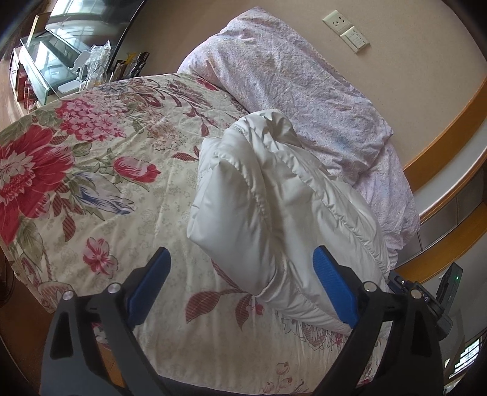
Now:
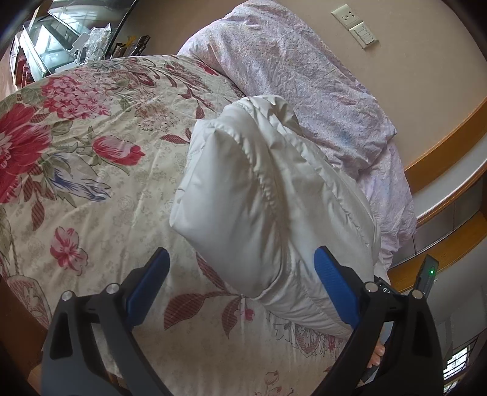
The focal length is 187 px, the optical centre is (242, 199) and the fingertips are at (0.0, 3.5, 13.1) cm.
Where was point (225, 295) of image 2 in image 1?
[237, 292]
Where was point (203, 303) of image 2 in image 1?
[219, 299]
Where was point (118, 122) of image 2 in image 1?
[133, 143]
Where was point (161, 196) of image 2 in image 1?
[177, 208]
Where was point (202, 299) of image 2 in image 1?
[218, 296]
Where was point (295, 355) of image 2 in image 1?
[303, 348]
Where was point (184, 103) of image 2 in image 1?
[189, 122]
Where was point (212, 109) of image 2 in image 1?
[216, 126]
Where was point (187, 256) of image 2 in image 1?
[204, 259]
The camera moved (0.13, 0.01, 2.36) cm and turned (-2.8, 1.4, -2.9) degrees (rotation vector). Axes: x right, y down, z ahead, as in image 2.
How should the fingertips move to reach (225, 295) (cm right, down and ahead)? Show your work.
Same point in image 1: (237, 292)
Lens distortion: large, but it has little effect on this depth
Without the rotation = (237, 292) rotated by (2.8, -1.4, 2.9) degrees = (228, 280)
Parallax in y = 280 - 295 = -15 px
Pixels from centre = 280 - 199 = 81 px
Depth = (focal length · move down - pixels from centre · move ahead) / parallax = (187 · 0.01 - 81 · 2.36) / (-15) = (1.87 - 191.16) / (-15) = -189.29 / (-15) = 12.6 cm
Right of the camera ≈ -1.3 cm
Down from the camera ≈ 7.1 cm
From the fingertips = (right, down, depth) - fingertips = (-1.3, 7.1, 12.6) - (0.0, 3.5, 13.1) = (-1.3, 3.6, -0.5) cm
Between the fingers? no
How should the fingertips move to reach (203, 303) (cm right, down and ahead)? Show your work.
Same point in image 1: (219, 299)
Lens distortion: too large to triangulate
Estimated depth ≈ 11.8 cm
Right of the camera ≈ -2.8 cm
Down from the camera ≈ 7.5 cm
From the fingertips = (right, down, depth) - fingertips = (-2.8, 7.5, 11.8) - (0.0, 3.5, 13.1) = (-2.8, 4.0, -1.3) cm
Between the fingers? no
